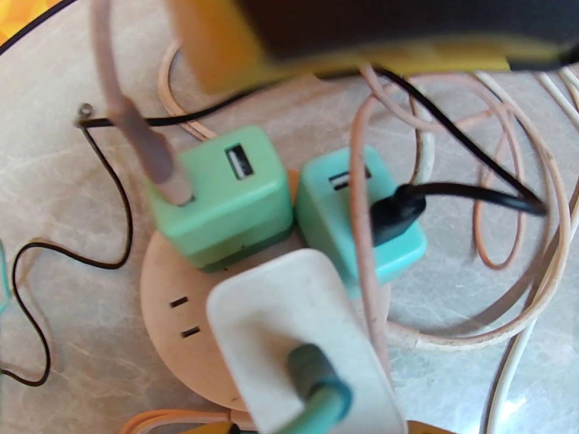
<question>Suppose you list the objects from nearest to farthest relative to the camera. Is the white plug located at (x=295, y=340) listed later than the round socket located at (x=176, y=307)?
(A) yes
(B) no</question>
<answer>B</answer>
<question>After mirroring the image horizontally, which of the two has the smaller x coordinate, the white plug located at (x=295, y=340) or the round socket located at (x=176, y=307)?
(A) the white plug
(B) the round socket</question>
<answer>A</answer>
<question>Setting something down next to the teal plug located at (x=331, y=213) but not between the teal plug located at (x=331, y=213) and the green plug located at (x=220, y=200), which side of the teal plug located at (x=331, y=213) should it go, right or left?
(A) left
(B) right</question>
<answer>B</answer>
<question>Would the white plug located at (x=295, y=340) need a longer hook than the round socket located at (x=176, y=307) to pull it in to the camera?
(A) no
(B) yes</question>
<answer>A</answer>
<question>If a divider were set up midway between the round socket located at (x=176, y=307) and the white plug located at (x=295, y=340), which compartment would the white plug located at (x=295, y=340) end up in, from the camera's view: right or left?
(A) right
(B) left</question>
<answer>A</answer>
